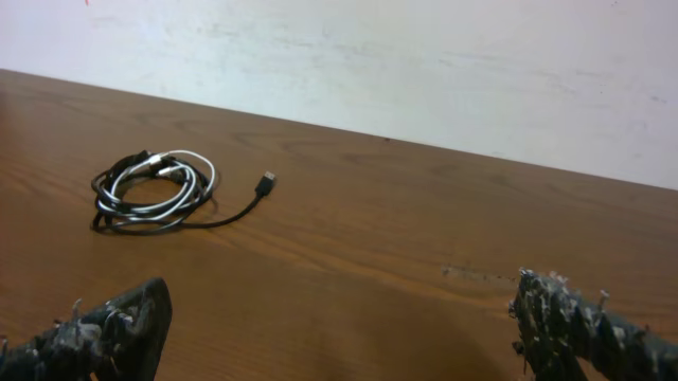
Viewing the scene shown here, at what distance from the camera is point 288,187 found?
0.447 meters

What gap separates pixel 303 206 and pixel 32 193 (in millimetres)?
314

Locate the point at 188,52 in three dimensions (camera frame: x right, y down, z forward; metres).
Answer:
(-0.272, -0.252, 0.629)

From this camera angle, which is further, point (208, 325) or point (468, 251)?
point (468, 251)

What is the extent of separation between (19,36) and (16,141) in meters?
0.400

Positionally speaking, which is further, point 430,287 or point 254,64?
point 254,64

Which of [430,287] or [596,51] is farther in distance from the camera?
[596,51]

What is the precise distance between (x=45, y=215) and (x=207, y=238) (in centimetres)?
18.1

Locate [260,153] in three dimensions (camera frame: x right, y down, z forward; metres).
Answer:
(-0.114, -0.053, 0.519)

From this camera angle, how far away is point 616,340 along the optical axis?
6.2 centimetres

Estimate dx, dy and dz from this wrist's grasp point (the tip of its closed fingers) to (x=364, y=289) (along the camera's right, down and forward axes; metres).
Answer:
(0.027, 0.056, 0.218)

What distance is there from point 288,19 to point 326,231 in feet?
1.213

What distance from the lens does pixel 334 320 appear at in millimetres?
283

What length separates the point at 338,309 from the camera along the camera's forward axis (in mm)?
291

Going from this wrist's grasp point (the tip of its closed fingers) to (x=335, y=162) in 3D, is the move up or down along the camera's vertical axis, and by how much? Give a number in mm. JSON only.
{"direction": "up", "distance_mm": 75}

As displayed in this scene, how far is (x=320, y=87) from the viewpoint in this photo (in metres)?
0.589

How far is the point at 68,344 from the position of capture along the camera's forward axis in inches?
2.40

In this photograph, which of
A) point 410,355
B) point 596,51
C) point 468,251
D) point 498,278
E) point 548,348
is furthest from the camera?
point 596,51

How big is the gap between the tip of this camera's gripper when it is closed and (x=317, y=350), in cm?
18.5

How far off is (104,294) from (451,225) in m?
0.354

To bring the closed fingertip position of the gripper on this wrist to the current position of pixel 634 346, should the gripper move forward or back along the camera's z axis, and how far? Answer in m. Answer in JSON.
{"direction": "back", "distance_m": 0.035}

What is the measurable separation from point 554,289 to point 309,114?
56.9cm

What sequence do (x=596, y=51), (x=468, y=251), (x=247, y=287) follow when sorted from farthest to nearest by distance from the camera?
(x=596, y=51)
(x=468, y=251)
(x=247, y=287)

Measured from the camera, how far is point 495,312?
0.300 meters

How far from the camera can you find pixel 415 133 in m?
0.580

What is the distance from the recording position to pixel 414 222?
15.84 inches

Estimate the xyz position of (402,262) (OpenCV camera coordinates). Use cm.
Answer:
(6.6, 7.4, 34.4)
